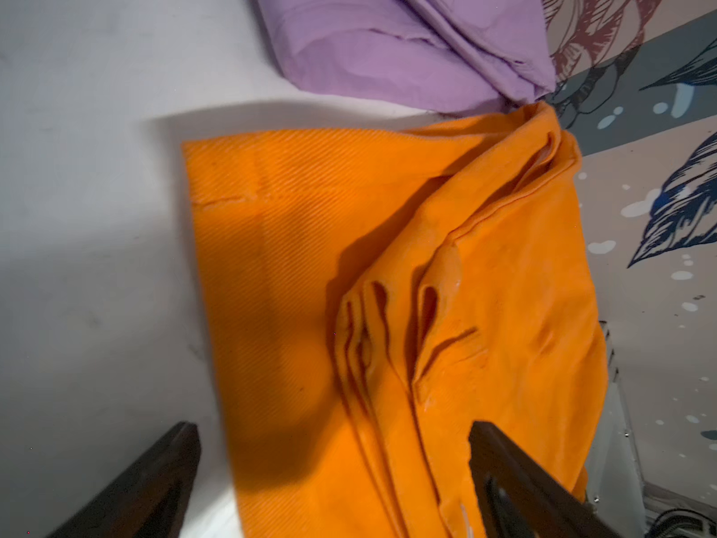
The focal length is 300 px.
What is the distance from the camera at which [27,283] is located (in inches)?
2.74

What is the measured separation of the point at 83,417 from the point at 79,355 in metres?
0.02

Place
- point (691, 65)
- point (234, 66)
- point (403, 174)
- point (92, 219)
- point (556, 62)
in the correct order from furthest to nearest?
point (556, 62) > point (691, 65) > point (403, 174) > point (234, 66) > point (92, 219)

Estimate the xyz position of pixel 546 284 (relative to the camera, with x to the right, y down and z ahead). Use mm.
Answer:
(135, 10, 230)

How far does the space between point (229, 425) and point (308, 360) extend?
0.107ft

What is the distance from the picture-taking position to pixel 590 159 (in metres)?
0.39

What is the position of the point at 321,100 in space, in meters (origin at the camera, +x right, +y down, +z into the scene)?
(-0.017, -0.071, 0.133)

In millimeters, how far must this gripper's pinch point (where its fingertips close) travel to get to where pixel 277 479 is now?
29

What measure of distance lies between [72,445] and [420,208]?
0.14 metres

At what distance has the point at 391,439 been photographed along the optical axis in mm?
123

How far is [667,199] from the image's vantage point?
0.36 m

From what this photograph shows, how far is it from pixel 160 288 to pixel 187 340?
18 mm

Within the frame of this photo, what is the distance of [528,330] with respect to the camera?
0.21m

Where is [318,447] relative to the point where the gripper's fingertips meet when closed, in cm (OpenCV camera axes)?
(-0.7, 1.2, 1.3)

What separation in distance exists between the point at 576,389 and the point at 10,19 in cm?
34.7

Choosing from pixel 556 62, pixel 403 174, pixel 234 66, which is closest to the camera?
pixel 234 66

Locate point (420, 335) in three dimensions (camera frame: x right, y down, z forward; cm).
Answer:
(2.6, 2.6, 13.1)

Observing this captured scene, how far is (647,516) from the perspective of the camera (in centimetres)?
50.4

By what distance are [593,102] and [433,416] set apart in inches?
15.87

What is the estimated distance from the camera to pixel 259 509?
0.332 ft

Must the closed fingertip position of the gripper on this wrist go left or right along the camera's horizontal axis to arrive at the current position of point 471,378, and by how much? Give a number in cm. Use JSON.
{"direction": "right", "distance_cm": 6.4}

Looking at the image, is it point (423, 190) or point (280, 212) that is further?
point (423, 190)

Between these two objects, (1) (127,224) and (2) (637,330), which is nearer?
(1) (127,224)

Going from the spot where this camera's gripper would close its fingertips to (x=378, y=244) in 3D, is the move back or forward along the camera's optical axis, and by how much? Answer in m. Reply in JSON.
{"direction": "forward", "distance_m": 0.031}

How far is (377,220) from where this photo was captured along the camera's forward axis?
126 millimetres

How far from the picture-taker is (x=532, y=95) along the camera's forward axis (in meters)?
0.27

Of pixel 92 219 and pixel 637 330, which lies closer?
pixel 92 219
